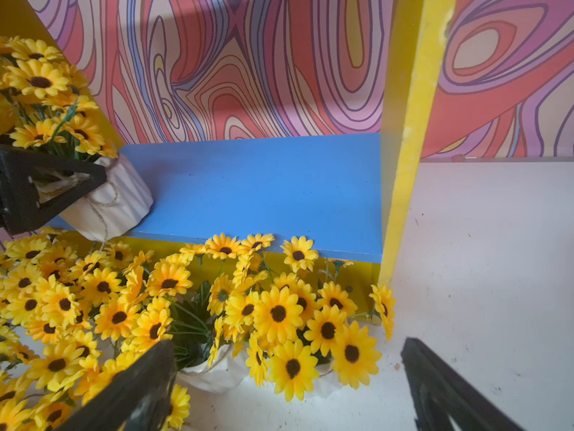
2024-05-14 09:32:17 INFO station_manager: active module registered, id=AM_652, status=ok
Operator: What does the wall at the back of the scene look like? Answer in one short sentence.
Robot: It is covered in a swirling, colorful pattern of pink, red, purple and white.
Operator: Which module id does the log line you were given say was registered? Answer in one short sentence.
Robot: The registered module id is AM_652.
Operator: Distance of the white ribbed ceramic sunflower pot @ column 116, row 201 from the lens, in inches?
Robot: approx. 11.3 inches
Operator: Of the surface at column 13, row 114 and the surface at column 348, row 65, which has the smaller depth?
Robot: the surface at column 13, row 114
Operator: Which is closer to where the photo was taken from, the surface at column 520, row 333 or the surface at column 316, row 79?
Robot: the surface at column 520, row 333
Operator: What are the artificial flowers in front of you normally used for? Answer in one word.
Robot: Decoration
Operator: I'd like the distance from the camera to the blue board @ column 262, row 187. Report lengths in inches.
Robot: approx. 12.5 inches
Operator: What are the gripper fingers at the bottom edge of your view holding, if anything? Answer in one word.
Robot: Nothing
